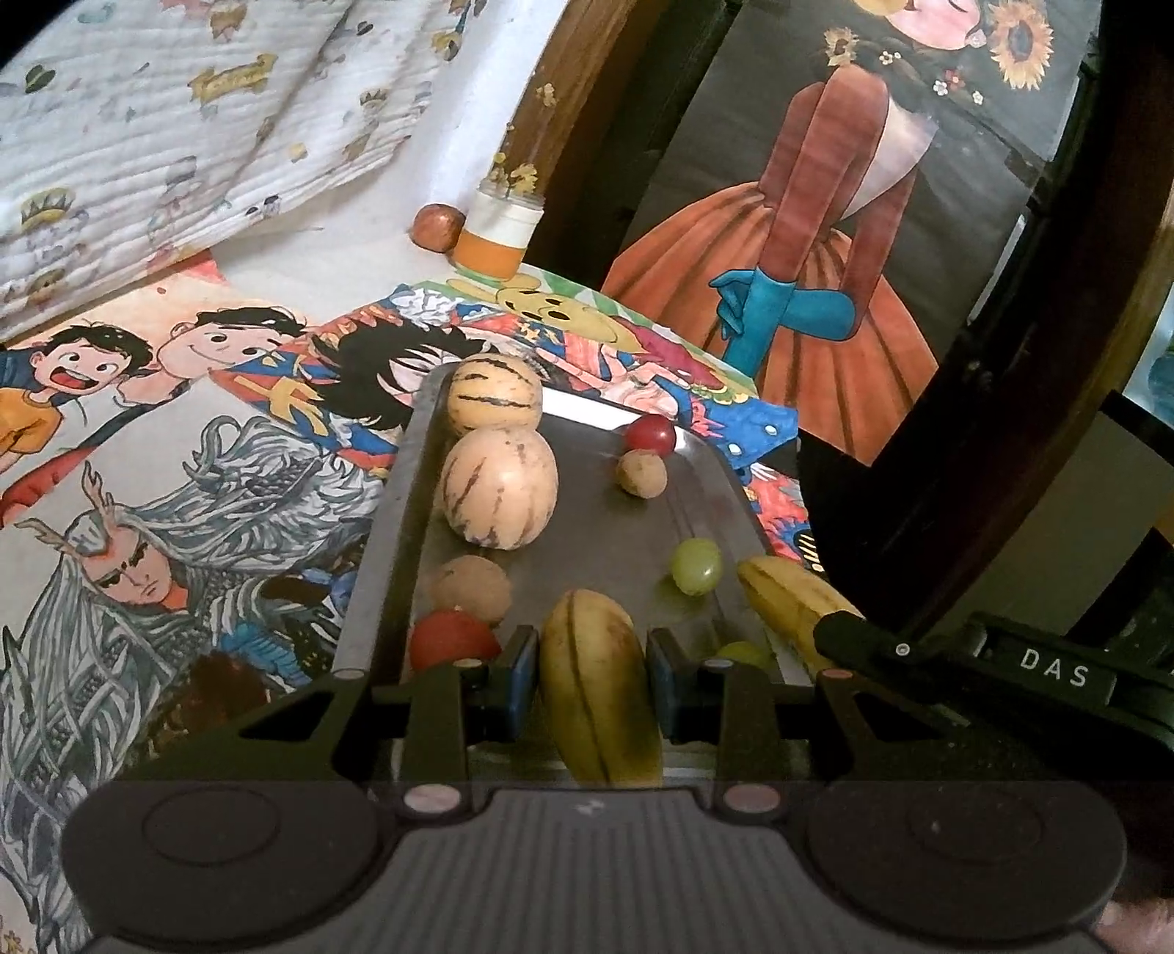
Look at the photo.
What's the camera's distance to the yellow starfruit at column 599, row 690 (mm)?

About 131mm from the camera.

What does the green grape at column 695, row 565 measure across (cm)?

Around 3cm, I'd say.

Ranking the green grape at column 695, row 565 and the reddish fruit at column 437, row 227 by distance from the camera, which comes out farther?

The reddish fruit is further.

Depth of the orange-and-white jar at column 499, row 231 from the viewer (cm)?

Maybe 53cm.

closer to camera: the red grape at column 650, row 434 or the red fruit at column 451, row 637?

the red fruit

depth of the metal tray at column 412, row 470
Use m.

Around 0.23m.

